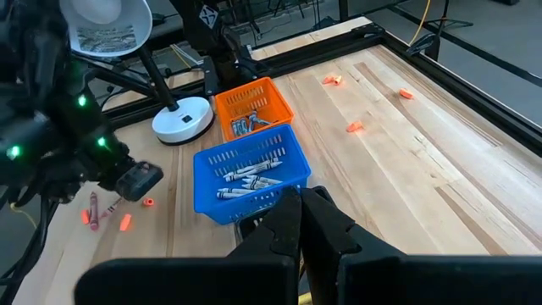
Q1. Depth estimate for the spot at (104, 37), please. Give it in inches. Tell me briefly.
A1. About 16.1 inches from the camera.

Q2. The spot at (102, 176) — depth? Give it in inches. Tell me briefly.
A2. About 13.8 inches.

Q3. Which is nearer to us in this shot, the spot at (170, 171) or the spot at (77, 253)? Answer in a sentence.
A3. The spot at (77, 253) is nearer the lens.

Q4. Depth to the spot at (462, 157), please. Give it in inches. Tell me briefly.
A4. About 14.8 inches from the camera.

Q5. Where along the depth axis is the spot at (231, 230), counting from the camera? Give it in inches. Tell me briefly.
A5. Maybe 14.7 inches.

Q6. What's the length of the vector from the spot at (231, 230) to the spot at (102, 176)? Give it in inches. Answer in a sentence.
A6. I get 7.2 inches.

